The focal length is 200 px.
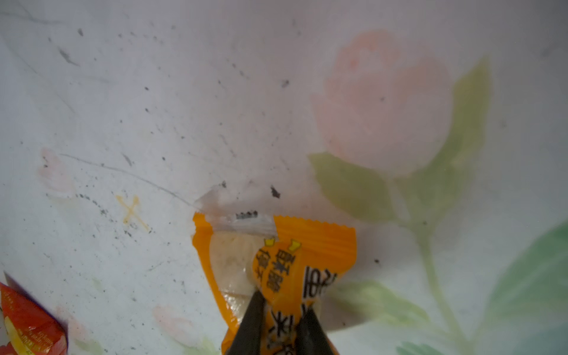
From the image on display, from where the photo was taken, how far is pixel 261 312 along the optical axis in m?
0.076

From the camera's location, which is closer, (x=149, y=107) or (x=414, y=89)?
(x=414, y=89)

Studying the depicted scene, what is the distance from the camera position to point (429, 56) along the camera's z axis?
0.197 ft

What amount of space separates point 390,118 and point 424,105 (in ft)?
0.033

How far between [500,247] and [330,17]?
9.5cm

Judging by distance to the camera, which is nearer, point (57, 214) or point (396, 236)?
point (396, 236)

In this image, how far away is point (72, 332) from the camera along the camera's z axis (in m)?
0.221

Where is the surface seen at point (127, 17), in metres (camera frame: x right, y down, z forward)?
(-0.063, -0.067, 0.084)

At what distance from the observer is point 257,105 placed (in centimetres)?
8.0

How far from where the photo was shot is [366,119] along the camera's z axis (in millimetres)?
70

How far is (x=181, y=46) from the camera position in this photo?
0.081 meters

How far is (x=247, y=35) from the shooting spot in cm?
7.2

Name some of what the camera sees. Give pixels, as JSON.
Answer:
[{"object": "small orange wrapper", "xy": [295, 245]}]

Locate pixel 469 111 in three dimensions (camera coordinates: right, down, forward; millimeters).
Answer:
(59, -22, 62)

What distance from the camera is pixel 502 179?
0.212 ft

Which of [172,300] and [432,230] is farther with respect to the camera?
[172,300]

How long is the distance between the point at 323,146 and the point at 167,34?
76mm

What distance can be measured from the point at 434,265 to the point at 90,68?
177 mm
